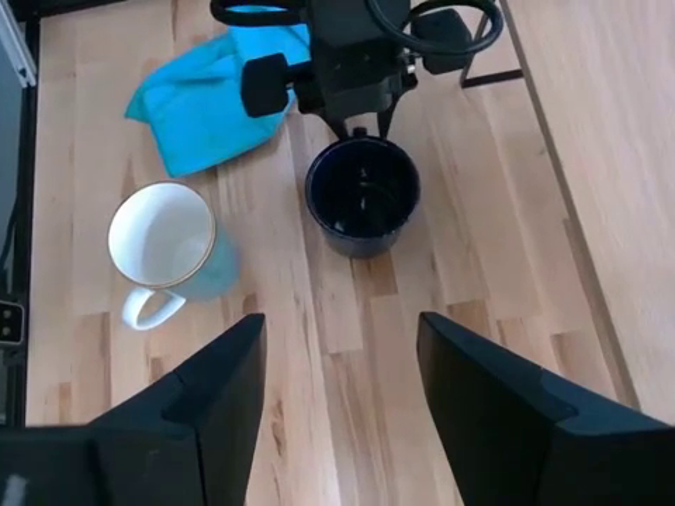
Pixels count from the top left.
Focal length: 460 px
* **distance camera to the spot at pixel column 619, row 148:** 34.8 centimeters
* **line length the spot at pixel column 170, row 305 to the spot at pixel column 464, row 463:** 40.3 centimeters
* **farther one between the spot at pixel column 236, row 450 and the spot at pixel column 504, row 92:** the spot at pixel column 504, row 92
